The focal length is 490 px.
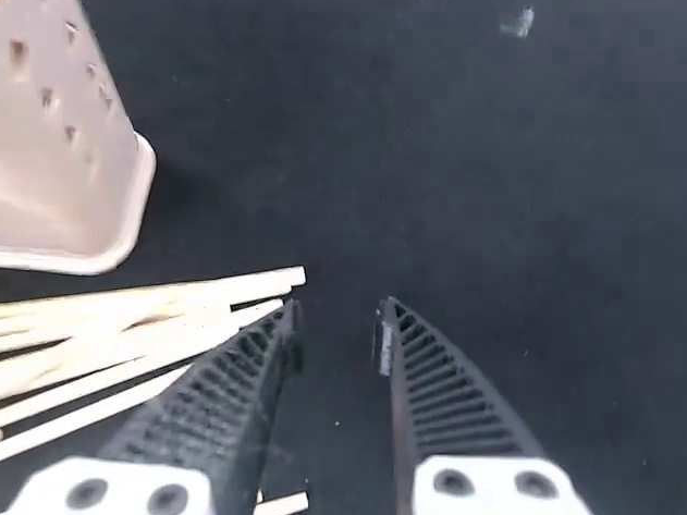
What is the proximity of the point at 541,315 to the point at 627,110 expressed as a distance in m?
0.128

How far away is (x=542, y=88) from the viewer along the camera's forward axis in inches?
10.37

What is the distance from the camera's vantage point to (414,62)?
0.266 metres

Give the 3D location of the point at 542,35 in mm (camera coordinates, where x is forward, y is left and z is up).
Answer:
(279, -112, 125)

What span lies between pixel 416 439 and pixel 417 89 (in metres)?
0.209

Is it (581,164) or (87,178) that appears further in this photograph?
(581,164)

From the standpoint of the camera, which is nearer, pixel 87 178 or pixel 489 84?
pixel 87 178

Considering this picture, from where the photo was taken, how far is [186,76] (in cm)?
25.6

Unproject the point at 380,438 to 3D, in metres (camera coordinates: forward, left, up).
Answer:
(0.188, -0.014, -0.068)

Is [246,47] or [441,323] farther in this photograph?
[246,47]

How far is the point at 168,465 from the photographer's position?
8.0 centimetres

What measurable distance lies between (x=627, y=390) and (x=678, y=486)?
3.8 centimetres

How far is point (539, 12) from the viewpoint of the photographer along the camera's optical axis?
0.285m

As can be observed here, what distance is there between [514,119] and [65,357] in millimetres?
232

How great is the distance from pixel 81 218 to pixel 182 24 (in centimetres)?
14.6

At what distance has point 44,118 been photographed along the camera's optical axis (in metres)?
0.146

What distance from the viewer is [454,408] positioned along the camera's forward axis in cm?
9.5

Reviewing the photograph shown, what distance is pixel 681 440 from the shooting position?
0.195 m

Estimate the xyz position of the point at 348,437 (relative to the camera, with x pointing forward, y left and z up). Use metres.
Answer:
(0.187, -0.002, -0.067)

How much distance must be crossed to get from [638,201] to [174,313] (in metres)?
0.217

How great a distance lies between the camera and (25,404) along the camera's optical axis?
0.185 metres
